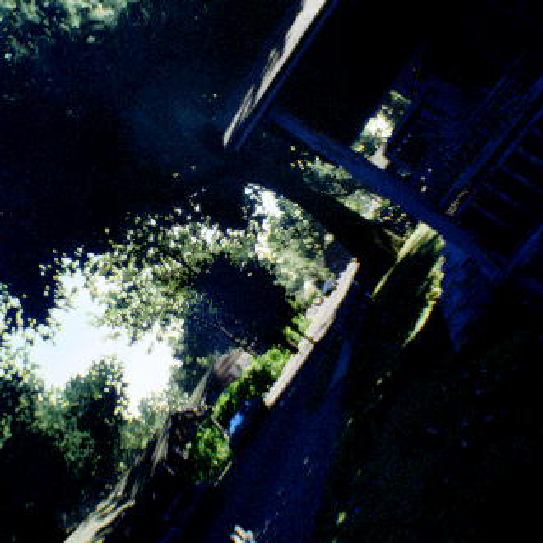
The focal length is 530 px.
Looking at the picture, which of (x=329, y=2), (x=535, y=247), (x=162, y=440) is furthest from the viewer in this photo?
(x=162, y=440)

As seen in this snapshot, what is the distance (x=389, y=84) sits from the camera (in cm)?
1590

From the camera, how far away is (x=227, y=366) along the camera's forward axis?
2753 inches

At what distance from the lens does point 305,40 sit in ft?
19.8

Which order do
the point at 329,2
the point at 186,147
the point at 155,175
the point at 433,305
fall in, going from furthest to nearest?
the point at 186,147
the point at 155,175
the point at 433,305
the point at 329,2

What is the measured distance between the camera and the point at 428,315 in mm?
14222

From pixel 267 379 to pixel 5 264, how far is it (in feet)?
99.7

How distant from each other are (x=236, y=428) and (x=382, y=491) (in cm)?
2726

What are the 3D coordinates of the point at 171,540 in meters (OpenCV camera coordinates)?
(-4.43, 11.43, 24.07)

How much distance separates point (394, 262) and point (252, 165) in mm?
10073

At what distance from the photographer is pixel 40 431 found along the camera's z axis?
49.2m

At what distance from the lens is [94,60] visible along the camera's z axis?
22464 mm

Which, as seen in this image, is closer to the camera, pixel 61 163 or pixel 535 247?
pixel 535 247

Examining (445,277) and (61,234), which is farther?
(61,234)

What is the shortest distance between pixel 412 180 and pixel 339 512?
177ft

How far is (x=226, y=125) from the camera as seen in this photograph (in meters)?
8.40

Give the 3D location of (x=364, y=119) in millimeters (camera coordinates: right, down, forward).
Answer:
(2838, -4741, 16350)

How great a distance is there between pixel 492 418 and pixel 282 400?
27.3 m

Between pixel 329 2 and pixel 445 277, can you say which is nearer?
pixel 329 2

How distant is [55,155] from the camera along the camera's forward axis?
22919mm

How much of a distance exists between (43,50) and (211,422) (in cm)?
4460

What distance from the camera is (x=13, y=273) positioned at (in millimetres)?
30245

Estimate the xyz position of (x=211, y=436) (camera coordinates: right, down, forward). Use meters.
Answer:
(-4.53, 11.72, 39.70)
